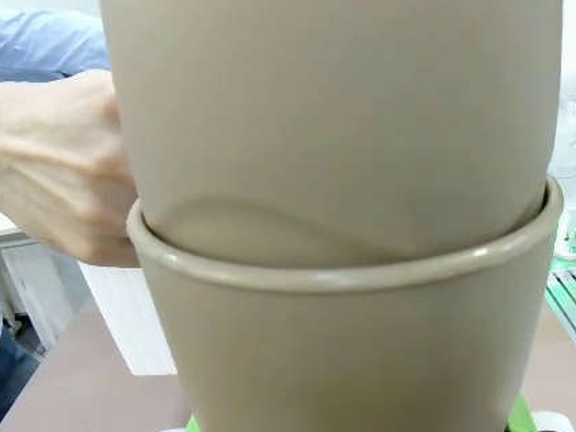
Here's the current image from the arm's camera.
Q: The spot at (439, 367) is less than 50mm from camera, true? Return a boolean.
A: false
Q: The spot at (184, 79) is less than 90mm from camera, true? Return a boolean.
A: true
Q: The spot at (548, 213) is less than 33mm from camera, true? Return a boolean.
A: false
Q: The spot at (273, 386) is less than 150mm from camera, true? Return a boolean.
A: true
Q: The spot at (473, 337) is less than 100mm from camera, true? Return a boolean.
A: true
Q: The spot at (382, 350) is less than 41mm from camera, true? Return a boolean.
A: false
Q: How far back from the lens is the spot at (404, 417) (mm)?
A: approximately 70mm
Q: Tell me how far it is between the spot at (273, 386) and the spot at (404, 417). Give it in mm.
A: approximately 21mm
